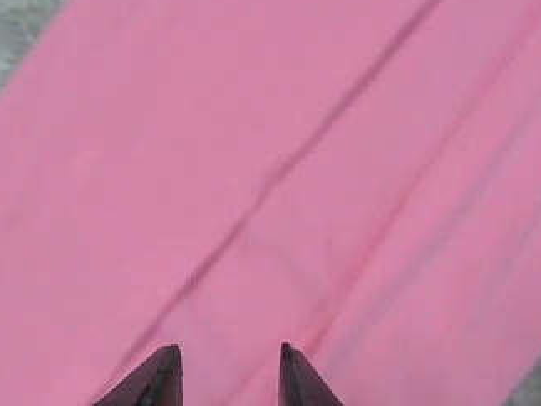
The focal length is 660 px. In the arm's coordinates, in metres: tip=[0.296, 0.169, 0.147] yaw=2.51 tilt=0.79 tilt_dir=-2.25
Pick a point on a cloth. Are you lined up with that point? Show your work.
Cloth: at (362, 124)
Where the gripper would land, going straight down: (228, 297)
Error right in the picture ≈ 0.056 m
Error up in the picture ≈ 0.072 m
Picture right, in the arm's axes = (cos(yaw), sin(yaw)) = (cos(2.51), sin(2.51)) = (-0.807, 0.590)
Picture up, in the arm's axes = (-sin(yaw), cos(yaw)) = (-0.590, -0.807)
Move = error right · picture right + error up · picture up = 0.056 · (-0.807, 0.590) + 0.072 · (-0.590, -0.807) = (-0.088, -0.025) m
Target = tip + move = (0.296, 0.169) + (-0.088, -0.025) = (0.208, 0.144) m
Length of the move = √((-0.088)² + (-0.025)²) = 0.091 m
Lined up (within 0.02 m)? 0.091 ≥ 0.02, so no
